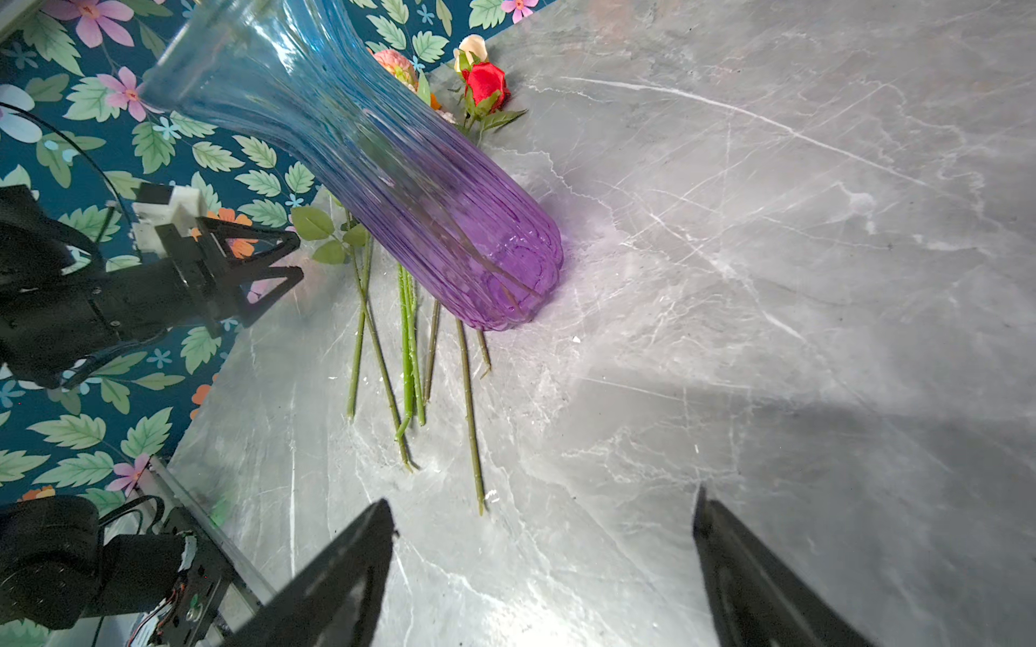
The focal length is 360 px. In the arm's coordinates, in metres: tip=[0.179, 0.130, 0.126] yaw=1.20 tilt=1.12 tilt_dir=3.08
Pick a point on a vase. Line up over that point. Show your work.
Vase: pixel (267, 68)
Spot straight below the gripper: (667, 537)
Gap right in the image ~ -0.079 m
Gap up in the image ~ 0.153 m
Image right, in the arm's axes = (cos(yaw), sin(yaw)) = (cos(1.20), sin(1.20)) = (0.362, 0.932)
Image up, in the arm's axes = (-sin(yaw), cos(yaw)) = (-0.932, 0.362)
Move = gap right * image right + gap up * image up = -0.079 * (0.362, 0.932) + 0.153 * (-0.932, 0.362) = (-0.171, -0.018) m
Target = tip + move = (0.179, 0.130) + (-0.171, -0.018) = (0.008, 0.112) m
Length of the move = sqrt((-0.171)**2 + (-0.018)**2) = 0.172 m
Lined up before the move (within 0.02 m)? 0.172 >= 0.02, so no
